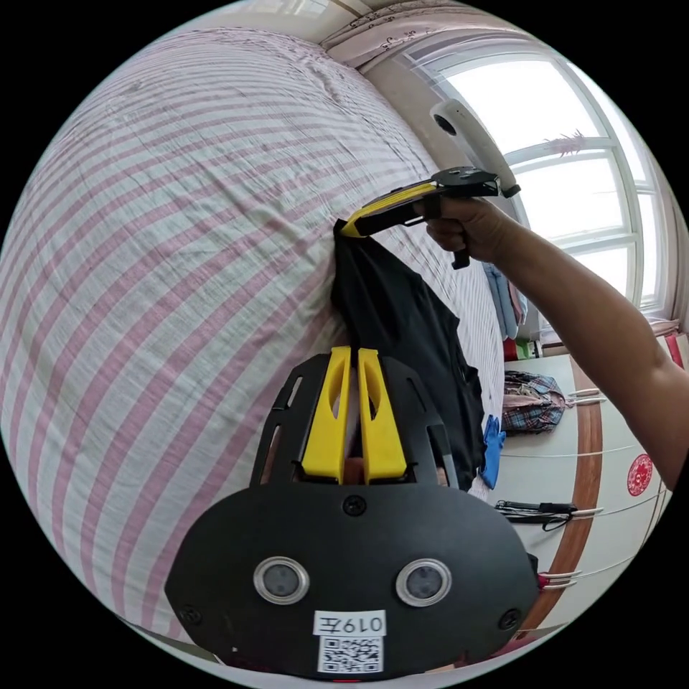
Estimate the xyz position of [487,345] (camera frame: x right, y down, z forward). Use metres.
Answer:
(0.727, -0.028, 0.905)

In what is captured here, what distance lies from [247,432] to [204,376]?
65mm

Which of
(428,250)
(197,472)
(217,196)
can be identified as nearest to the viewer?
(197,472)

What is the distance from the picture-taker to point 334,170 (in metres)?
0.295

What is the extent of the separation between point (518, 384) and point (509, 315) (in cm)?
77.2

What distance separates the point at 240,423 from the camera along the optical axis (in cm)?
16.6

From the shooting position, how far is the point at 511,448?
57.82 inches

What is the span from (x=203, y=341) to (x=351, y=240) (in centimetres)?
25.7

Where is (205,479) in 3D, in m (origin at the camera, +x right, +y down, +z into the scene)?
(-0.126, 0.115, 0.132)

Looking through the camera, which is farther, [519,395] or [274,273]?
[519,395]

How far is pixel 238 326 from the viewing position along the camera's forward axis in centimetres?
18.0

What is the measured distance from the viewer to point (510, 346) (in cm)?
210.3

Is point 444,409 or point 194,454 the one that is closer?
point 194,454

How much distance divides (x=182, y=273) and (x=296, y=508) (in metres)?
0.203

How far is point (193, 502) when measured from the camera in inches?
4.61

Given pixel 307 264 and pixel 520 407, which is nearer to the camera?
pixel 307 264

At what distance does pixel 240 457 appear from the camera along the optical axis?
15.9cm

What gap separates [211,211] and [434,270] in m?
0.532

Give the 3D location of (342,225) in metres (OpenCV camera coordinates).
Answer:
(-0.007, -0.193, 0.278)

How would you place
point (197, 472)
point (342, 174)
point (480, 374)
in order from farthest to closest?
1. point (480, 374)
2. point (342, 174)
3. point (197, 472)

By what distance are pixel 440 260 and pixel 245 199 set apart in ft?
1.855

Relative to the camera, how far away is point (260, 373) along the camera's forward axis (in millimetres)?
189

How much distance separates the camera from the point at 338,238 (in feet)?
0.928
